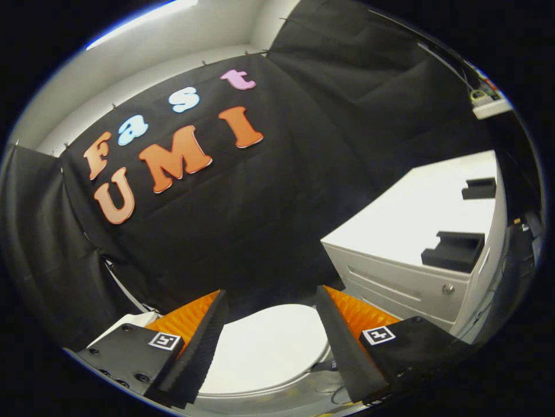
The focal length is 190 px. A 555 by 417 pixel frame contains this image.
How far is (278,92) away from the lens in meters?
1.059

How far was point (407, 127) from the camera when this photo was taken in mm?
721

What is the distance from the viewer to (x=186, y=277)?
996mm

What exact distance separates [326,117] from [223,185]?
81.3cm

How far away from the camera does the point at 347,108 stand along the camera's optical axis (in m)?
0.931

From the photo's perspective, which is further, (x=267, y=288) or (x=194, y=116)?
(x=267, y=288)

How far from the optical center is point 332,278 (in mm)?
1185

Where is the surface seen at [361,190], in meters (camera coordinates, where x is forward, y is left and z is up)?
(1.157, -0.548, 0.141)

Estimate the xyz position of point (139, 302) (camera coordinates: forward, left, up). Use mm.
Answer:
(957, 1021, -790)

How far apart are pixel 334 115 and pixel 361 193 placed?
23.80 inches

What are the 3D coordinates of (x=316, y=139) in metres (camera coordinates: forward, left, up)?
(1.096, -0.245, 0.490)

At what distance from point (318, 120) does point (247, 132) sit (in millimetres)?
460

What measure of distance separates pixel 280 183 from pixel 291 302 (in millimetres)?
905

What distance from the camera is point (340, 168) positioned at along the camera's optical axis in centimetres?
112.8

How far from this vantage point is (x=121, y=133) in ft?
2.714

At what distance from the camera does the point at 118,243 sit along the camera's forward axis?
908 millimetres

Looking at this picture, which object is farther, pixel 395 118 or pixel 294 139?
pixel 294 139

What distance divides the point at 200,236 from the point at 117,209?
59.9 cm

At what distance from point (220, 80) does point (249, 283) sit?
157.3 centimetres

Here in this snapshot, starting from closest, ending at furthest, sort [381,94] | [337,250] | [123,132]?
1. [337,250]
2. [381,94]
3. [123,132]

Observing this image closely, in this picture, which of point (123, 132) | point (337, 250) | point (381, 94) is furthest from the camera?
point (123, 132)

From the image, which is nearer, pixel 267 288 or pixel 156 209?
pixel 156 209

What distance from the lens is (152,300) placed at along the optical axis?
1.006m
